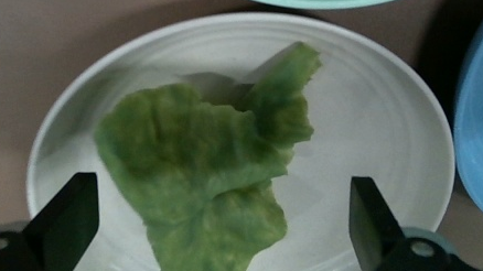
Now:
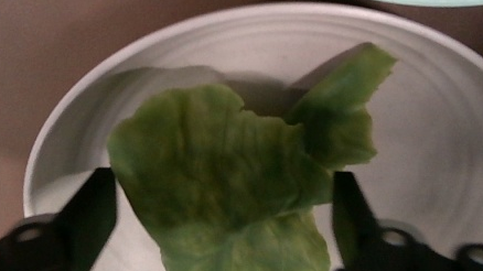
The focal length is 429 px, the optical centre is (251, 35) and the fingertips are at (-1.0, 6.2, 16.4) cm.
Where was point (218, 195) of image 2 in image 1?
[186, 171]
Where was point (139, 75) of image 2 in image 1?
[118, 78]
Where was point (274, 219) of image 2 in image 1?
[236, 192]
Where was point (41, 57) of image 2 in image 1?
[35, 71]
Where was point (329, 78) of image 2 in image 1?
[270, 73]
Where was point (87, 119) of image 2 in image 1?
[79, 115]
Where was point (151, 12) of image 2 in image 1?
[124, 29]
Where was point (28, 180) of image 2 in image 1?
[31, 171]
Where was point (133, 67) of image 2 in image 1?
[113, 73]
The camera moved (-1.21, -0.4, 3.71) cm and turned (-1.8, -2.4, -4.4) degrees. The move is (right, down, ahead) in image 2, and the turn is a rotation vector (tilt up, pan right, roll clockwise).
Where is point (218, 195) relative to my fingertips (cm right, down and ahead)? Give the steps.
In image 1: (186, 171)
Lens distortion: small
Without the rotation = (186, 171) rotated by (1.8, 2.4, 4.4) degrees = (195, 151)
Disparity in y = 151 - 195 = -44 px
Pixels from centre = 151 - 35 = 116 px
Depth = (focal length · move down - pixels from centre · move ahead) / disparity = (429 · (-0.4) - 116 · 3.71) / (-44) = (-171.6 - 430.36) / (-44) = -601.96 / (-44) = 13.7 cm
Right of the camera = (x - centre x) · depth / focal length = (218 - 251) · 13.7 / 429 = -1.1 cm
Down from the camera = (y - centre y) · depth / focal length = (195 - 35) · 13.7 / 429 = 5.1 cm
Offset = (right, down, depth) - fingertips = (-1.1, 5.1, 13.7) - (-1.0, 6.2, 16.4) = (-0.1, -1.1, -2.7) cm
If I closed now, would that point be between the fingertips? maybe
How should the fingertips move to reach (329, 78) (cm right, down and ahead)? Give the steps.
In image 1: (270, 73)
Lens distortion: small
Without the rotation = (270, 73) rotated by (1.8, 2.4, 4.4) degrees = (286, 62)
Disparity in x = 286 - 329 = -43 px
Pixels from centre = 286 - 251 = 35 px
Depth = (focal length · move right - pixels from centre · move ahead) / disparity = (429 · (-1.21) - 35 · 3.71) / (-43) = (-519.09 - 129.85) / (-43) = -648.94 / (-43) = 15.1 cm
Right of the camera = (x - centre x) · depth / focal length = (329 - 251) · 15.1 / 429 = 2.7 cm
Down from the camera = (y - centre y) · depth / focal length = (78 - 35) · 15.1 / 429 = 1.5 cm
Offset = (right, down, depth) - fingertips = (2.7, 1.5, 15.1) - (-1.0, 6.2, 16.4) = (3.7, -4.7, -1.3) cm
If I closed now, would that point be between the fingertips? no
